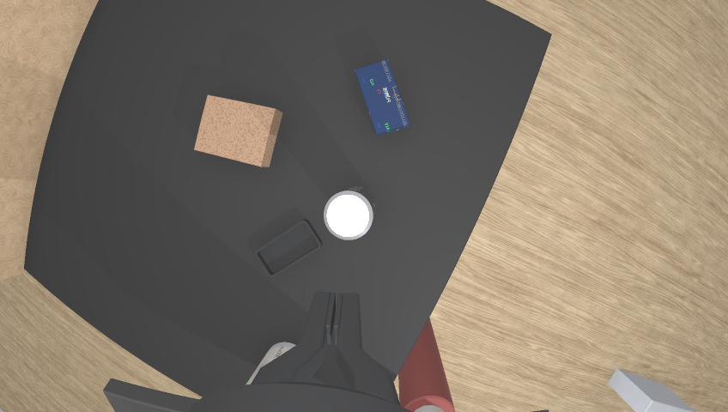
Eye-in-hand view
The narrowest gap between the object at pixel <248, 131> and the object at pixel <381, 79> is 0.12 m.
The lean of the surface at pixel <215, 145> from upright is 90°.
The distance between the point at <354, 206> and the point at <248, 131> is 0.20 m.
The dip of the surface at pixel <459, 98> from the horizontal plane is 0°.
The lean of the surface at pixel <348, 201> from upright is 90°.
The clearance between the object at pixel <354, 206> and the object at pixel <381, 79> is 0.07 m.
